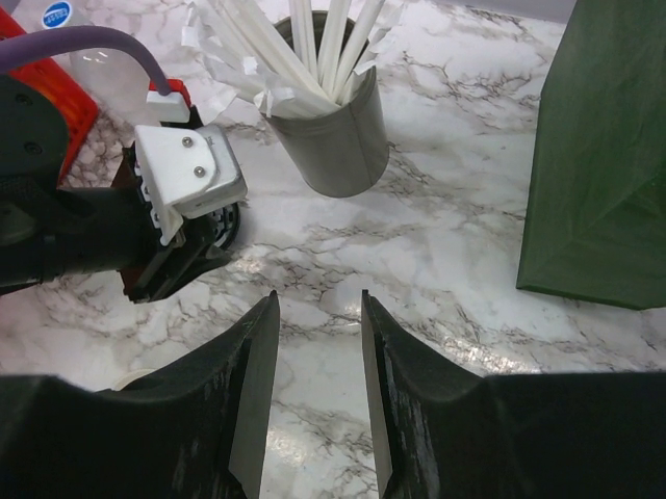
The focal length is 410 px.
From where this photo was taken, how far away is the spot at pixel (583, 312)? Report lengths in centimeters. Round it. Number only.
38

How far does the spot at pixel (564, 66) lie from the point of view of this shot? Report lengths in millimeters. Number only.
325

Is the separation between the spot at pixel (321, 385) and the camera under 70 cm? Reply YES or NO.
YES.

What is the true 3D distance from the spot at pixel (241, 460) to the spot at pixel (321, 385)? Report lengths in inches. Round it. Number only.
13

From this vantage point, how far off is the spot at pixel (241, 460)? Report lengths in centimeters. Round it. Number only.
9

